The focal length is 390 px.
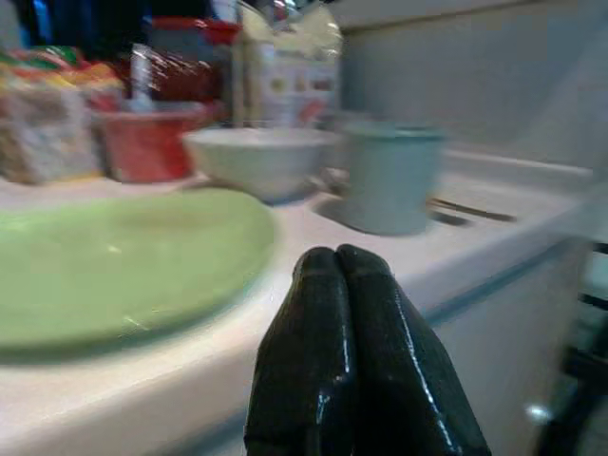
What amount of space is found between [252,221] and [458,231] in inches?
6.79

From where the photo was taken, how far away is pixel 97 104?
0.51 meters

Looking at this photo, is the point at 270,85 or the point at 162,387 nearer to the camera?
the point at 162,387

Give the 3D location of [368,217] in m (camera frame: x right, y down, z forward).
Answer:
(0.051, -0.010, 0.320)

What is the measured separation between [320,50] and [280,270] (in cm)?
45.5

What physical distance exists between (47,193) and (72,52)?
256 mm

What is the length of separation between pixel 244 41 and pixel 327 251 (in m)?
0.55

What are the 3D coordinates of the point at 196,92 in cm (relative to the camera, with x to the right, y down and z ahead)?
(-16.5, -20.4, 57.2)

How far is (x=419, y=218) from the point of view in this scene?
312 millimetres

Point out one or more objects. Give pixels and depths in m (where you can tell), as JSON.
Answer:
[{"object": "red container", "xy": [148, 144]}, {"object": "teal mug", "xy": [391, 177]}, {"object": "white bowl", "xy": [261, 160]}, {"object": "white tabletop", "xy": [113, 381], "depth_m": 0.148}]

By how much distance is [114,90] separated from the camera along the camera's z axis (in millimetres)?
530

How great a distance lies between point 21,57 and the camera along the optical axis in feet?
1.75

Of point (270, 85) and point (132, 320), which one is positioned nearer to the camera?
point (132, 320)

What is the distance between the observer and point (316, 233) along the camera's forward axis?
0.32 m

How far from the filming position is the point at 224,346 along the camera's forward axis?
0.17 m

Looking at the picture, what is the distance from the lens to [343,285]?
0.08 metres

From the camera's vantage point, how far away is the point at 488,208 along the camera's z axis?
0.39 meters

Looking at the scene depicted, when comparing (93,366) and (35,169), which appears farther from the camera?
(35,169)
